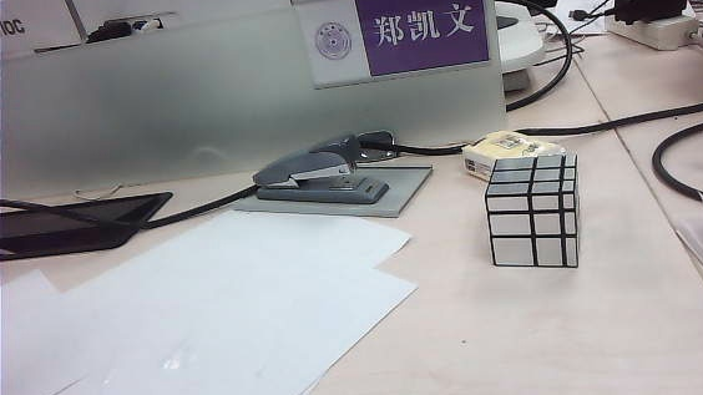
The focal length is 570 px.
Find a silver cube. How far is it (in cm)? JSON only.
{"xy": [535, 211], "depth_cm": 36.7}
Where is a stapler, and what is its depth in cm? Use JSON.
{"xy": [322, 175], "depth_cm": 52.2}
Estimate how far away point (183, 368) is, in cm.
36.5
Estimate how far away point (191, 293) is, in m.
0.44
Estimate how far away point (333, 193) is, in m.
0.52
